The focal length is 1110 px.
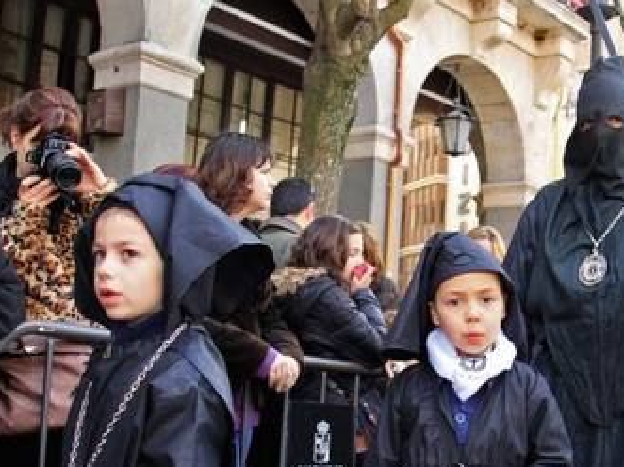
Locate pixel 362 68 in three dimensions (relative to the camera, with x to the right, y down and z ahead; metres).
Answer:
(0.36, -1.15, 7.86)

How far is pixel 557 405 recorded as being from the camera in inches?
134

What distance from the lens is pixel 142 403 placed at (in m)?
2.68

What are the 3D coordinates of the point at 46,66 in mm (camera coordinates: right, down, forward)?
(-2765, -1737, 12139)

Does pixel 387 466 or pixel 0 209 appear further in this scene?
pixel 0 209

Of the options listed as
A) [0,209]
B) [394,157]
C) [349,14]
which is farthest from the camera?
[394,157]

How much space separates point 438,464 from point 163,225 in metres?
1.07

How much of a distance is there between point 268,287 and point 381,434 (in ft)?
4.94

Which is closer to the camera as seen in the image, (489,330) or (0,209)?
(489,330)

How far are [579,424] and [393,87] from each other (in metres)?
9.49

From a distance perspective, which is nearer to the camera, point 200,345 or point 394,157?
point 200,345

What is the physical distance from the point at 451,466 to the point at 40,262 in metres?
1.87

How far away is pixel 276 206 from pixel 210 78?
8.00 metres

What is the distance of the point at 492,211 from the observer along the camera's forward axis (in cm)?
1536

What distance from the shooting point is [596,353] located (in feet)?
11.8

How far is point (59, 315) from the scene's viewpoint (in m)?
4.28

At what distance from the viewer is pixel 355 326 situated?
16.5 feet

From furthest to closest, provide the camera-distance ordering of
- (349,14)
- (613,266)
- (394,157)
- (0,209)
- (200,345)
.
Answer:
1. (394,157)
2. (349,14)
3. (0,209)
4. (613,266)
5. (200,345)

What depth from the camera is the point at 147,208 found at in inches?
113

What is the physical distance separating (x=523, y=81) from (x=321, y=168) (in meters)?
8.14

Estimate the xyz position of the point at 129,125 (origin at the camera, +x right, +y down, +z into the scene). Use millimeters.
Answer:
(-1593, -945, 10071)

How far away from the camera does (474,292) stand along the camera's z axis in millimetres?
3357

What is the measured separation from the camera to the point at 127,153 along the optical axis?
10.1 metres
